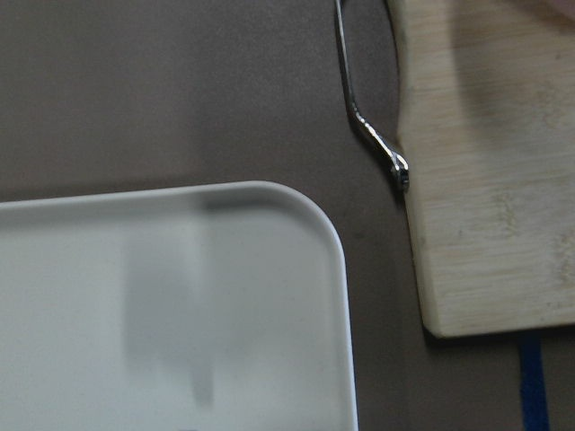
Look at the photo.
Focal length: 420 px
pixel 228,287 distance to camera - 17.1 centimeters
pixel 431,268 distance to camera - 15.5 centimeters
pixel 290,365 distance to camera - 16.8 centimeters
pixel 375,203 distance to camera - 17.1 centimeters
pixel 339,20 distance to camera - 17.4 centimeters
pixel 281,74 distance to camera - 17.5 centimeters
